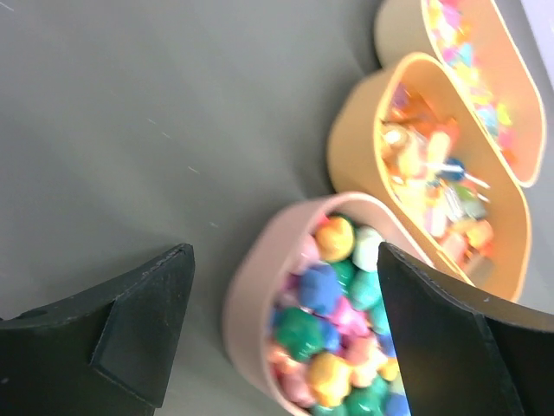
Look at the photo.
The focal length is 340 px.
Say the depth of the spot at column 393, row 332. Around 12.7 centimeters.
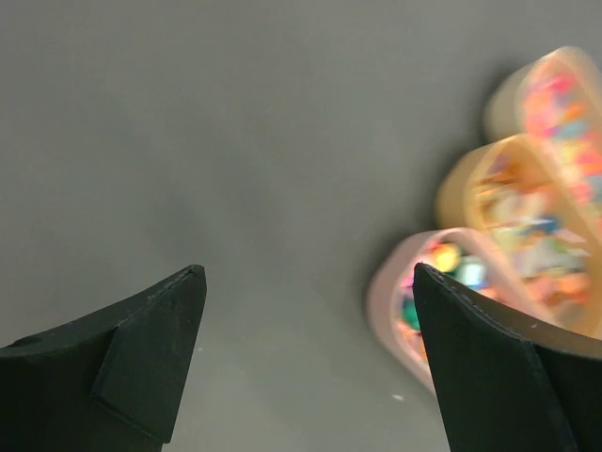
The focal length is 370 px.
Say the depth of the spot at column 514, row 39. Around 34.9 centimeters.
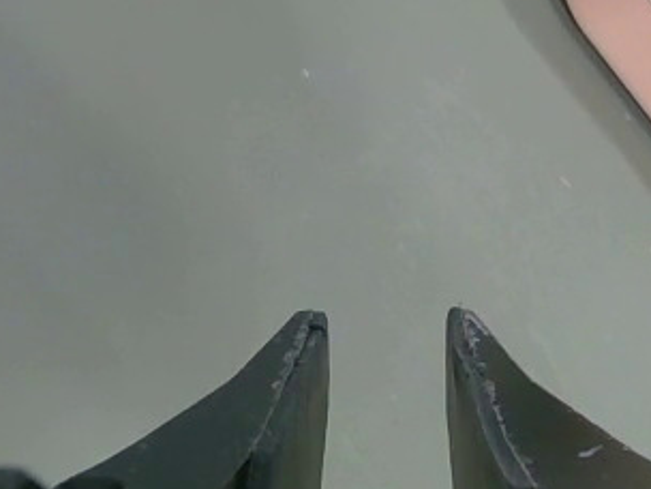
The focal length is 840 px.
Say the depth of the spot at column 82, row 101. Around 23.0 centimeters.
